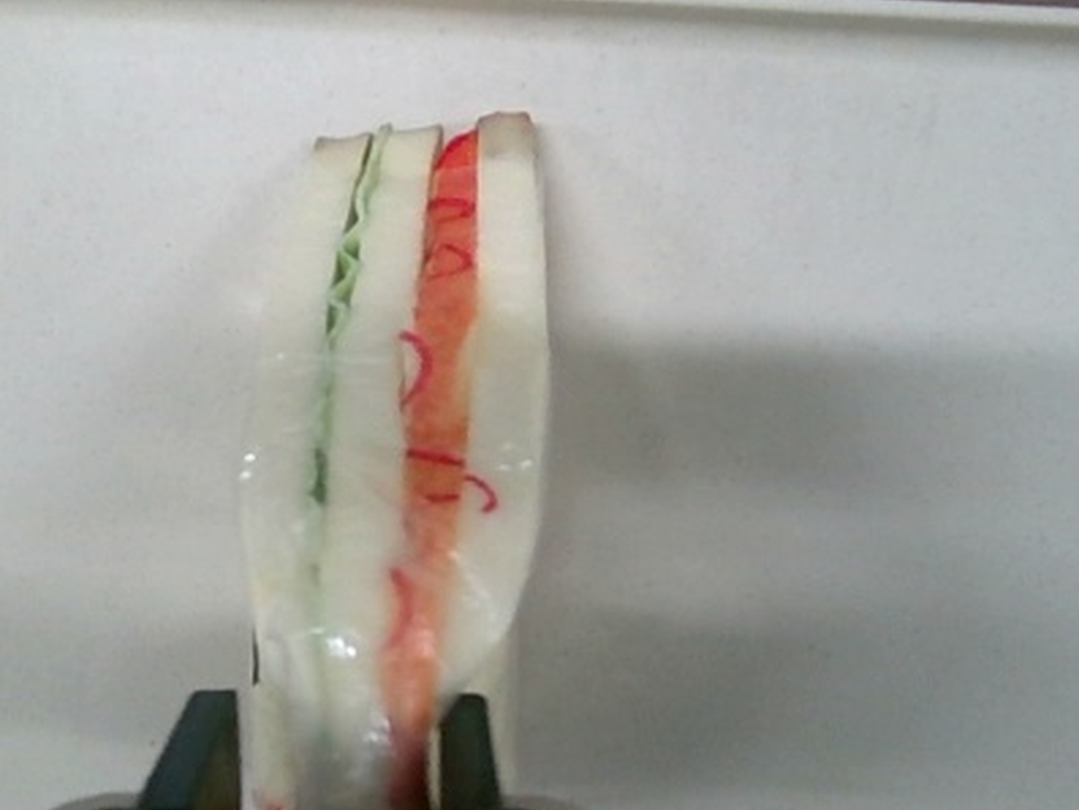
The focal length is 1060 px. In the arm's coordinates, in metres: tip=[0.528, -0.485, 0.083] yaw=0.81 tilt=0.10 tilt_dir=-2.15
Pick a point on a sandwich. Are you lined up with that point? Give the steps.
Sandwich: at (400, 479)
Spot straight below the gripper: (342, 745)
Offset right in the image ≈ 0.010 m
Offset up in the image ≈ 0.041 m
Image right, in the arm's axes = (cos(yaw), sin(yaw)) = (cos(0.81), sin(0.81)) = (0.689, 0.724)
Image up, in the arm's axes = (-sin(yaw), cos(yaw)) = (-0.724, 0.689)
Move = offset right * image right + offset up * image up = 0.010 * (0.689, 0.724) + 0.041 * (-0.724, 0.689) = (-0.023, 0.035) m
New position = tip + move = (0.528, -0.485) + (-0.023, 0.035) = (0.505, -0.450) m
Distance to move = sqrt((-0.023)^2 + 0.035^2) = 0.042 m
Lined up (within 0.02 m)? 0.042 >= 0.02, so no
